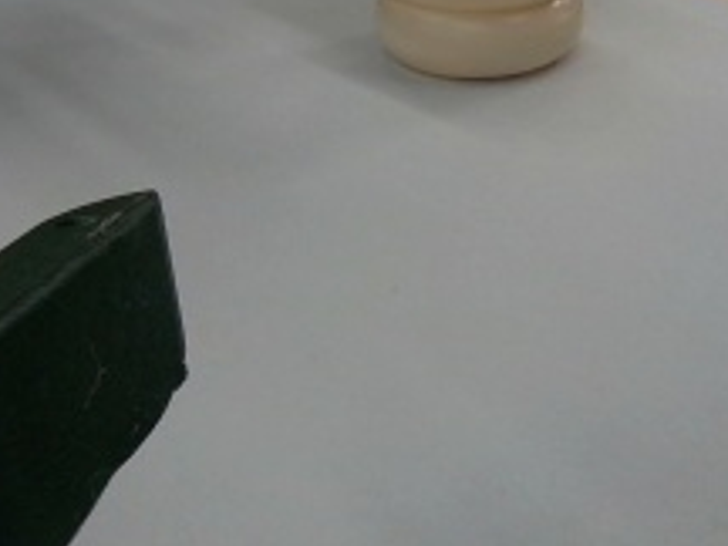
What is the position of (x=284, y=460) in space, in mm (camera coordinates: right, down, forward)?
(-17, 43, 179)

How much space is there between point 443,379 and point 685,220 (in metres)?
0.106

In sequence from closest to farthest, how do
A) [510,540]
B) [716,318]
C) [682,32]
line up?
1. [510,540]
2. [716,318]
3. [682,32]

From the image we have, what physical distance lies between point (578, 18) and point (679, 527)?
253mm

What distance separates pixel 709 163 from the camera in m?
0.258

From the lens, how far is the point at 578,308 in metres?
0.205

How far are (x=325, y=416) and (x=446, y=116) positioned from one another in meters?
0.163

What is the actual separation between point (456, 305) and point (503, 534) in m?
0.074

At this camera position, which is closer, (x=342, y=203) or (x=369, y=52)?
(x=342, y=203)

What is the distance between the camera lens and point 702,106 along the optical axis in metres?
0.293

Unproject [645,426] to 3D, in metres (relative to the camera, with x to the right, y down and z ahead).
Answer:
(0.068, 0.037, 0.170)

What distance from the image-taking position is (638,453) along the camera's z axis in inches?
6.50

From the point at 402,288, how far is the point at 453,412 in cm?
5.1

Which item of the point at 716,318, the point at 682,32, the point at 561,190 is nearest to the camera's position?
the point at 716,318

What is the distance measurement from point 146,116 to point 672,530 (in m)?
0.272

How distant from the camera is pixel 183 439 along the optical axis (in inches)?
7.42

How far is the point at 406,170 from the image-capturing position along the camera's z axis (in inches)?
10.85

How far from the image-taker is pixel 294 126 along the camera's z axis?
1.024 feet

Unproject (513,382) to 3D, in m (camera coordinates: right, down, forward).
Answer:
(0.039, 0.028, 0.188)

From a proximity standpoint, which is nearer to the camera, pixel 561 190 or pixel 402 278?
pixel 402 278

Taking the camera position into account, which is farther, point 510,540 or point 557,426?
point 557,426

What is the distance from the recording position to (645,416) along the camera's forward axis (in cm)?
17.3

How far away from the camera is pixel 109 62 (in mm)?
387
